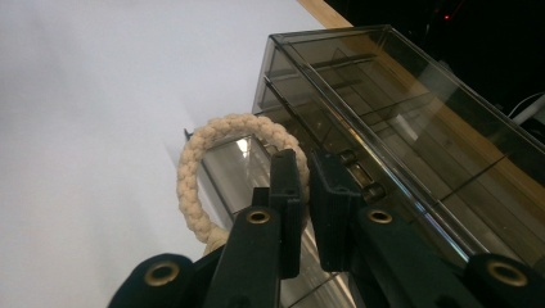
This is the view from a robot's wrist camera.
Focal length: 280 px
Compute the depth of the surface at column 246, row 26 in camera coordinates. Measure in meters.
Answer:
0.408 m
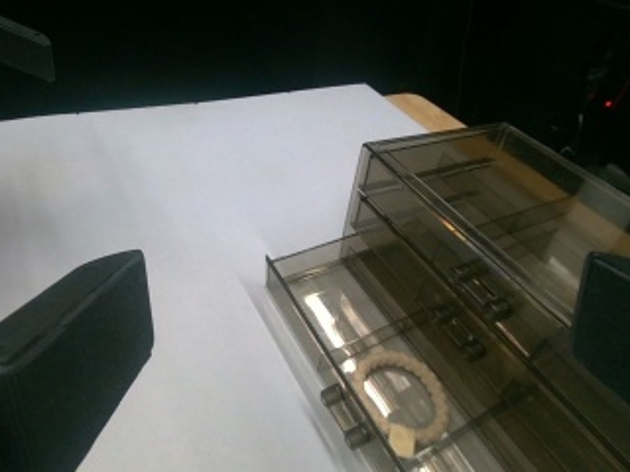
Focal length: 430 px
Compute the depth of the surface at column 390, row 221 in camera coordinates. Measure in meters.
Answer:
0.270 m
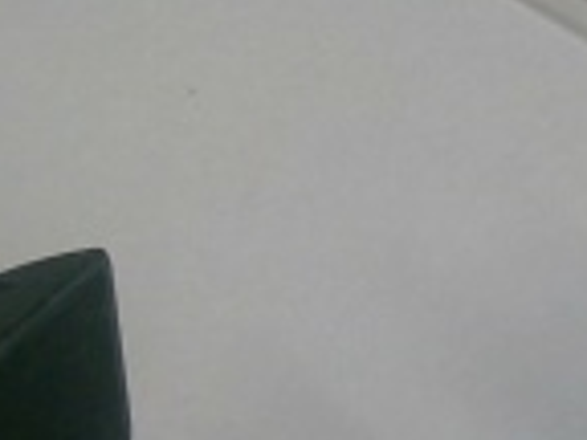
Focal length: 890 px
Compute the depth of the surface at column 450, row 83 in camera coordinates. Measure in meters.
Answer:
0.212 m
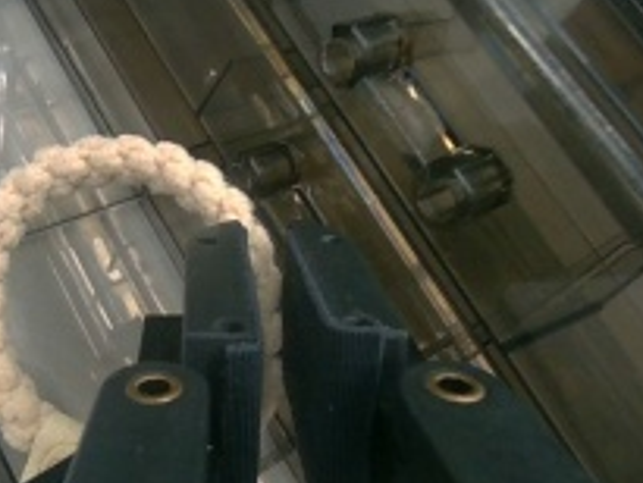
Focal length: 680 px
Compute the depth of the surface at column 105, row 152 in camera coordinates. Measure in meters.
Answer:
0.092 m
